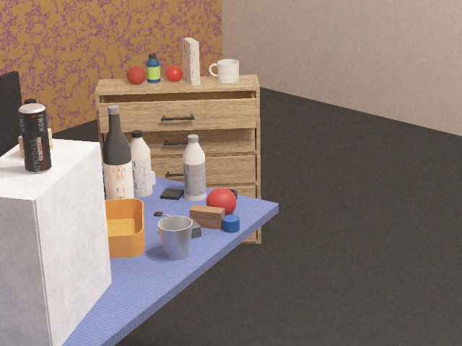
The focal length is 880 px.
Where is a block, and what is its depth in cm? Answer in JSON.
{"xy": [208, 216], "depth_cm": 230.1}
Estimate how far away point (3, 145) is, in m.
2.810
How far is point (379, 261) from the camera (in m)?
3.575
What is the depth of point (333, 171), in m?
4.452
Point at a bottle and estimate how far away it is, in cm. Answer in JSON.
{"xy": [194, 170], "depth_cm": 244.1}
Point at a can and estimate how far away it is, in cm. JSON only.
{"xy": [35, 138], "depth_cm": 174.2}
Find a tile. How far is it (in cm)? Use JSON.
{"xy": [172, 194], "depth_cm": 250.1}
